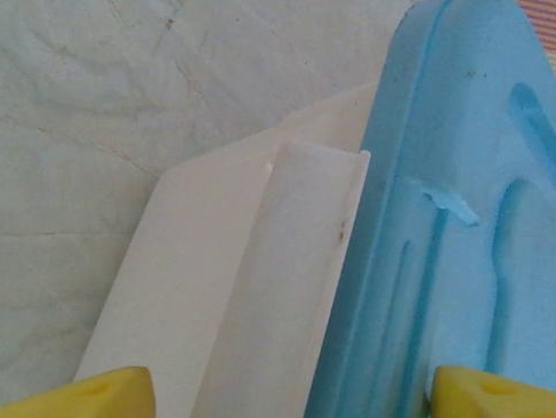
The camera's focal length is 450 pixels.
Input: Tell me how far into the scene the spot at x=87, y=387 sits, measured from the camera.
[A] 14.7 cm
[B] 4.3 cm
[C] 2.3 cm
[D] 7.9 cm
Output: [D]
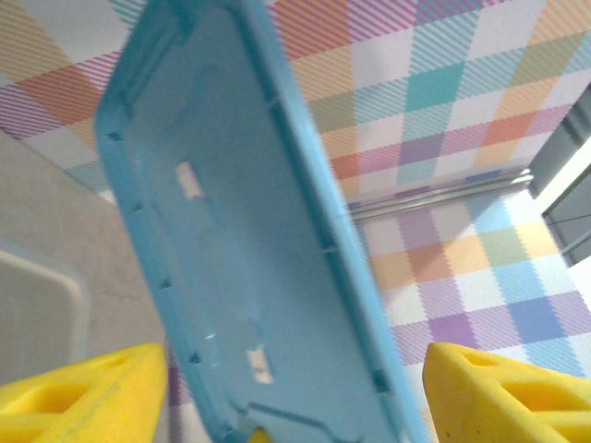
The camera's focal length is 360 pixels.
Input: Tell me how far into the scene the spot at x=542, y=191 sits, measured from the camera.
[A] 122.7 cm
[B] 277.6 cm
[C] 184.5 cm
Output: [B]
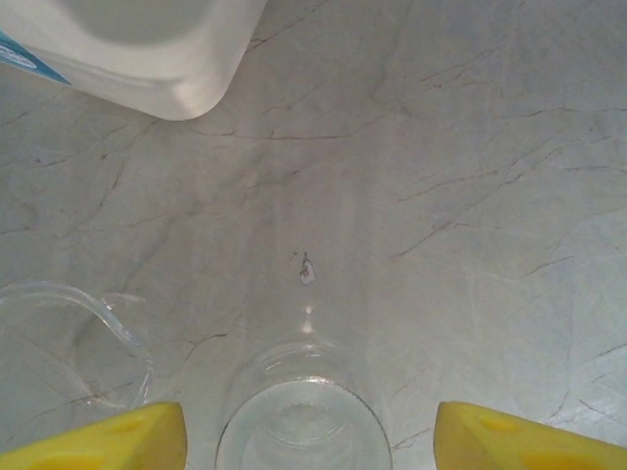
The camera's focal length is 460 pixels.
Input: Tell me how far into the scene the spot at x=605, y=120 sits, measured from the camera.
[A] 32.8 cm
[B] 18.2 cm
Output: [B]
